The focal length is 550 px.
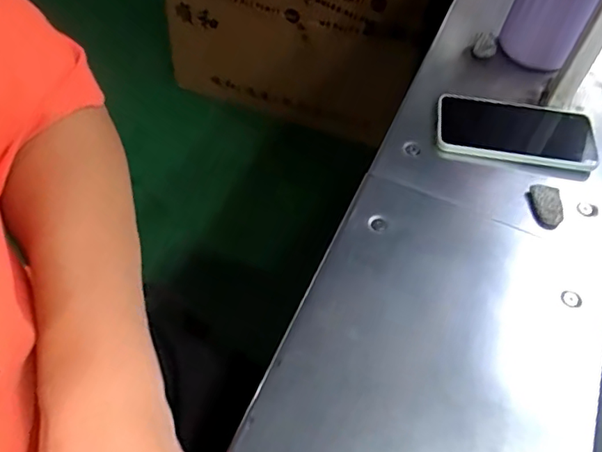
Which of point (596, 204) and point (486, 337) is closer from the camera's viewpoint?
point (486, 337)

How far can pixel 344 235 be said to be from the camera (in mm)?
492

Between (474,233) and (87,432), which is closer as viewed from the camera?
(87,432)

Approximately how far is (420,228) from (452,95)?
18.1cm

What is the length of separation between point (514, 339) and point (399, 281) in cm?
10.2

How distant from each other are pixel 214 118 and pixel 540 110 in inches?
49.47

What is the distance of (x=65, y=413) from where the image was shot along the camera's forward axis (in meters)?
0.218

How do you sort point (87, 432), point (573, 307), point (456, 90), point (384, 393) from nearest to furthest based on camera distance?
point (87, 432), point (384, 393), point (573, 307), point (456, 90)

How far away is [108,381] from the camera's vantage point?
22.8cm

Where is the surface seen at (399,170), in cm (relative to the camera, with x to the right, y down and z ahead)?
(9.8, -5.4, 54.3)

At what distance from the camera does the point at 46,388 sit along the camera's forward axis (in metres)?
0.221

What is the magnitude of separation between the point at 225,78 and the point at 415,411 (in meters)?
1.343

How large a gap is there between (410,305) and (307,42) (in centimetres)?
104.5

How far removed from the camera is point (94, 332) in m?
0.235

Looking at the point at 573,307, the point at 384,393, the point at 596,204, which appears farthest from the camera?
the point at 596,204

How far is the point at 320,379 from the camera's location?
1.364ft

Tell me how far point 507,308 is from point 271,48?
1127 mm

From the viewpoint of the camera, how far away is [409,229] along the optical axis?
499 mm

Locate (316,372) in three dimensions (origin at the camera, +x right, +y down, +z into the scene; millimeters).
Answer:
(12, 111, 417)

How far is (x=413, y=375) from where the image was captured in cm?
42.3

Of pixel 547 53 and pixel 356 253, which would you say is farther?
pixel 547 53

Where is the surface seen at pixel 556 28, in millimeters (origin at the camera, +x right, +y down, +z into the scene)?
(281, -216, 600)

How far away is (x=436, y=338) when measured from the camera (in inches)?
17.18
